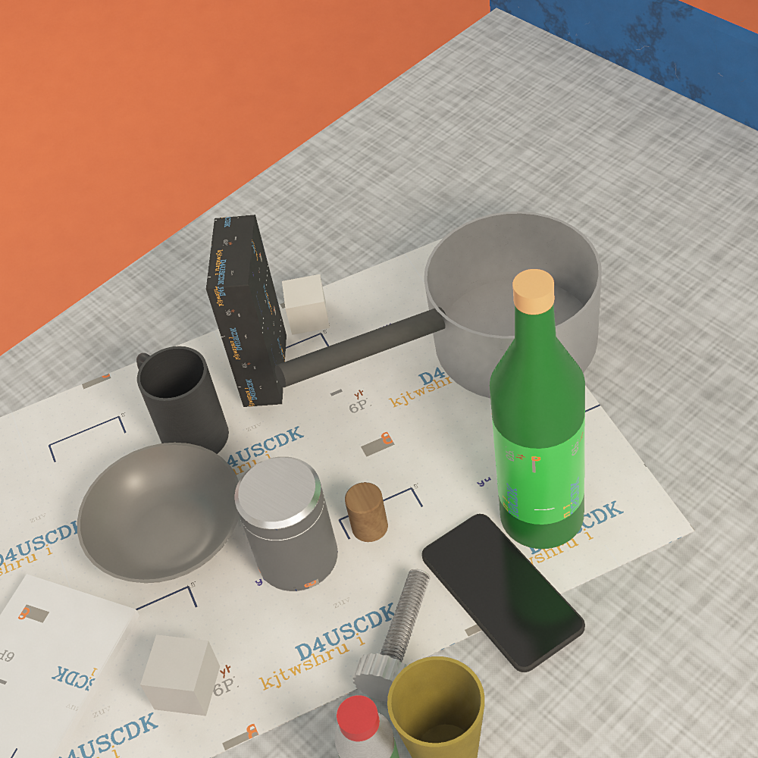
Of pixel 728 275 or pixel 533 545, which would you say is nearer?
pixel 533 545

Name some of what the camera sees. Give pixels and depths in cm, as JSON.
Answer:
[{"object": "cup", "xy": [437, 708], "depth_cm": 103.1}, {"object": "bolt", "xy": [395, 645], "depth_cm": 106.5}]

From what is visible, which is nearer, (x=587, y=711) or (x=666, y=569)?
(x=587, y=711)

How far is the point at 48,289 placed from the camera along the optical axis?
2.339 metres

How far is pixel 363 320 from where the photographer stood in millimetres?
1349

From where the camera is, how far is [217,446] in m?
1.251

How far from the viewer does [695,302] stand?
1.312 meters

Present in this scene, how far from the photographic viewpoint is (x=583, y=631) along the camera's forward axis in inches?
42.71

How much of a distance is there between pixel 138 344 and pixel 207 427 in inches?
7.42

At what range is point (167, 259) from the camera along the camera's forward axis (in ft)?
4.743

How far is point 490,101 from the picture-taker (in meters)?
1.557

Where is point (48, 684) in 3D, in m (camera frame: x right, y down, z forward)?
(-0.284, 0.263, 1.104)

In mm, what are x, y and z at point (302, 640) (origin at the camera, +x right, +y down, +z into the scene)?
(-67, 226, 1115)

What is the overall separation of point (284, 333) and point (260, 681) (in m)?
0.389

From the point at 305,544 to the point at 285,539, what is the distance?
0.023 meters

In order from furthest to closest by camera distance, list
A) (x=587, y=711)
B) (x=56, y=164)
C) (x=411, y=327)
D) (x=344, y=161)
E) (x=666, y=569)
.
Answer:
1. (x=56, y=164)
2. (x=344, y=161)
3. (x=411, y=327)
4. (x=666, y=569)
5. (x=587, y=711)

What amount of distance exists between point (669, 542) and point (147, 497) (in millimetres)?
487

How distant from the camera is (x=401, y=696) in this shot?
3.249ft
